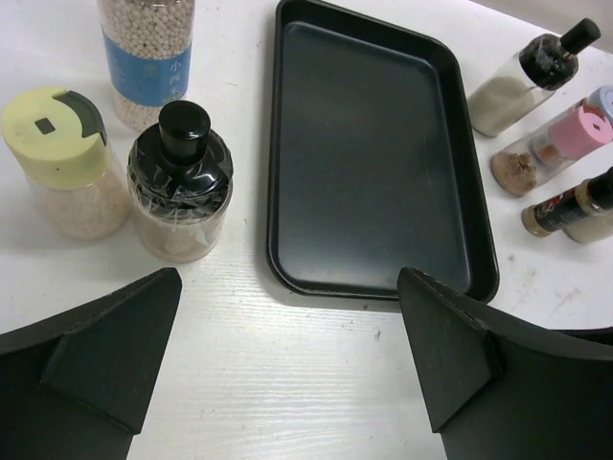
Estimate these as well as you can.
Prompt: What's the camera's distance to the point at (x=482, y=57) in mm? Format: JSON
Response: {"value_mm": 536}

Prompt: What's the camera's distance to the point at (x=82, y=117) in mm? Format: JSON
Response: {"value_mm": 202}

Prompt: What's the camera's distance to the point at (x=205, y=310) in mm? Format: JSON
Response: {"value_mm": 293}

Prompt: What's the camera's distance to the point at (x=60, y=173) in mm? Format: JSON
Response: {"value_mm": 200}

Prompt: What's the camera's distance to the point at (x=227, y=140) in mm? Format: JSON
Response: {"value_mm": 351}

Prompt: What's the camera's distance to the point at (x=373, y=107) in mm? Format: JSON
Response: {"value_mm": 428}

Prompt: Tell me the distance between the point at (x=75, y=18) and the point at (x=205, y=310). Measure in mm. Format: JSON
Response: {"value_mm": 297}

